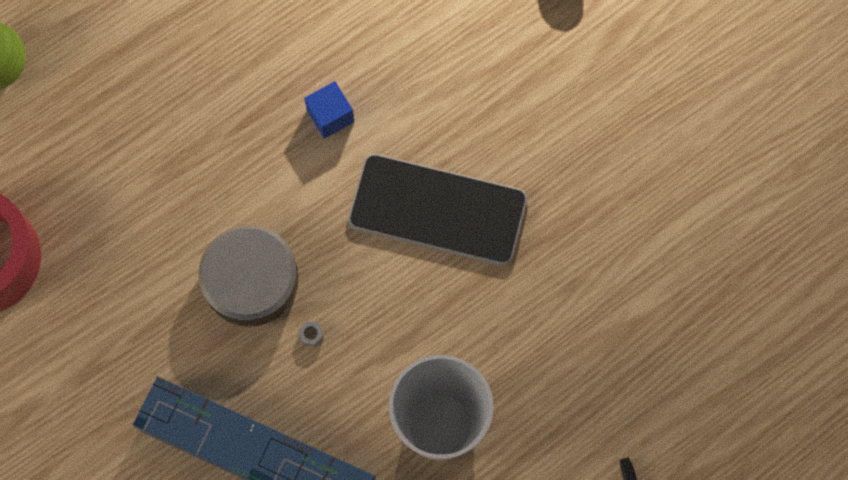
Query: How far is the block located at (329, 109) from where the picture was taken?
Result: 139 centimetres
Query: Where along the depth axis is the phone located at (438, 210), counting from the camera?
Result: 139 centimetres
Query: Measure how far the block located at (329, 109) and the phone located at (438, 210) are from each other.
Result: 13 centimetres
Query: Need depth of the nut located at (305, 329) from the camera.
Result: 137 centimetres
